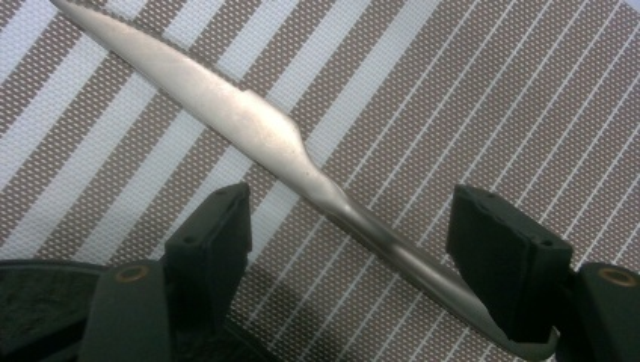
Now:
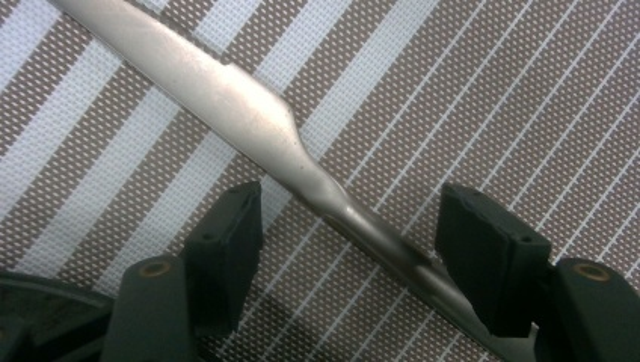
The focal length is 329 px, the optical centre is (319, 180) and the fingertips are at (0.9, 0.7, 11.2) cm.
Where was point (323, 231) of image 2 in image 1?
[326, 227]
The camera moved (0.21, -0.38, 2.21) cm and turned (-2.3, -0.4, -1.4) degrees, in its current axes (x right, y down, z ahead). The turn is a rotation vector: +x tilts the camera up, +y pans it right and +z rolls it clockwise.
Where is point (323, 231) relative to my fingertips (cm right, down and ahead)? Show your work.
Same point in image 1: (326, 227)
Lens distortion: small
Corrected for the turn = (326, 227) rotated by (2.3, 0.4, 1.4) degrees = (327, 214)
Parallax in y = 214 - 231 = -17 px
Pixels from centre = 214 - 180 = 34 px
Depth = (focal length · move down - pixels from centre · move ahead) / parallax = (329 · (-0.38) - 34 · 2.21) / (-17) = (-125.02 - 75.14) / (-17) = -200.16 / (-17) = 11.8 cm
Right of the camera = (x - centre x) · depth / focal length = (323 - 319) · 11.8 / 329 = 0.1 cm
Down from the camera = (y - centre y) · depth / focal length = (231 - 180) · 11.8 / 329 = 1.8 cm
From the fingertips = (right, down, depth) - fingertips = (0.1, 1.8, 11.8) - (0.9, 0.7, 11.2) = (-0.8, 1.1, 0.6) cm
Between the fingers? maybe
